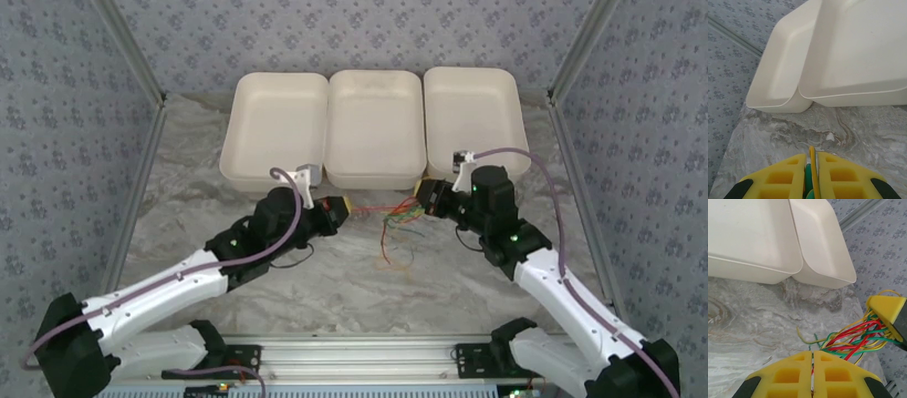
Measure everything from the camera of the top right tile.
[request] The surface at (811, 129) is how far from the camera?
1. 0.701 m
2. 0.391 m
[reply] 2. 0.391 m
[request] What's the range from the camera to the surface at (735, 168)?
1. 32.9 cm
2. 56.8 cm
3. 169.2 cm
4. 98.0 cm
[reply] 2. 56.8 cm
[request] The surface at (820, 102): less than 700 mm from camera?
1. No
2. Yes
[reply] 2. Yes
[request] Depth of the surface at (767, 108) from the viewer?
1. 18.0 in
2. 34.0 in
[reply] 1. 18.0 in
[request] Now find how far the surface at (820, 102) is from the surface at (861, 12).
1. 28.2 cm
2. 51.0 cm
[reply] 1. 28.2 cm
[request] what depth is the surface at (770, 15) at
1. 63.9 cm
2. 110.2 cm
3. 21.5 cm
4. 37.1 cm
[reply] 1. 63.9 cm
